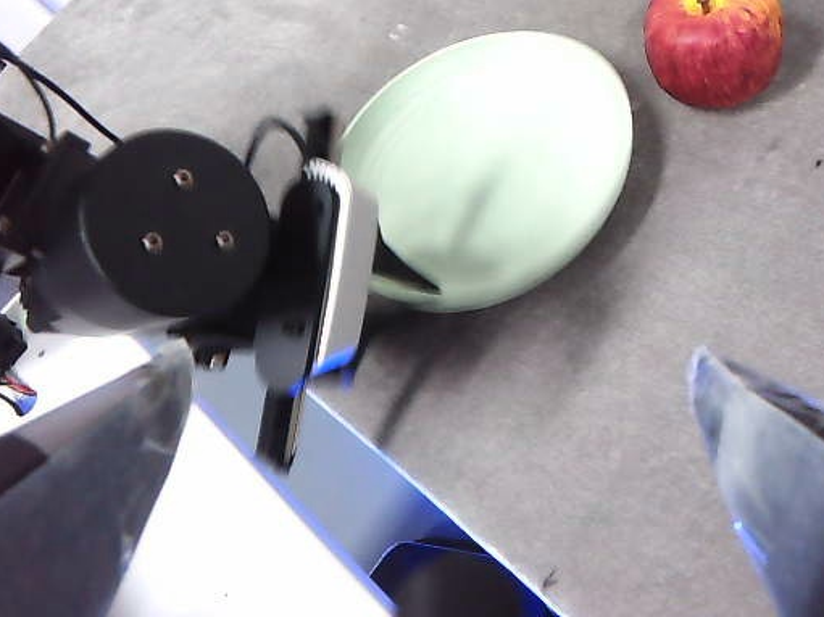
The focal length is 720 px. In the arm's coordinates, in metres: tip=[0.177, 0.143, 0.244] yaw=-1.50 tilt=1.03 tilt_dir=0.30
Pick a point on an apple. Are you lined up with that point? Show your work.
Apple: pixel (713, 34)
Spot straight below the gripper: (626, 586)
Gap right in the picture ≈ 0.085 m
Gap up in the picture ≈ 0.239 m
Picture right, in the arm's axes = (cos(yaw), sin(yaw)) = (cos(-1.50), sin(-1.50)) = (0.071, -0.997)
Picture up, in the arm's axes = (-sin(yaw), cos(yaw)) = (0.997, 0.071)
Move = gap right * picture right + gap up * picture up = 0.085 * (0.071, -0.997) + 0.239 * (0.997, 0.071) = (0.244, -0.068) m
Target = tip + move = (0.177, 0.143) + (0.244, -0.068) = (0.421, 0.075) m
Distance to move = sqrt(0.244^2 + (-0.068)^2) = 0.253 m
Lined up (within 0.02 m)? 0.253 >= 0.02, so no
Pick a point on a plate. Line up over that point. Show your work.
Plate: pixel (499, 160)
Spot straight below the gripper: (626, 586)
Gap right in the picture ≈ -0.046 m
Gap up in the picture ≈ 0.245 m
Picture right, in the arm's axes = (cos(yaw), sin(yaw)) = (cos(-1.50), sin(-1.50)) = (0.071, -0.997)
Picture up, in the arm's axes = (-sin(yaw), cos(yaw)) = (0.997, 0.071)
Move = gap right * picture right + gap up * picture up = -0.046 * (0.071, -0.997) + 0.245 * (0.997, 0.071) = (0.241, 0.063) m
Target = tip + move = (0.177, 0.143) + (0.241, 0.063) = (0.418, 0.206) m
Distance to move = sqrt(0.241^2 + 0.063^2) = 0.249 m
Already lined up (within 0.02 m)? 0.249 >= 0.02, so no
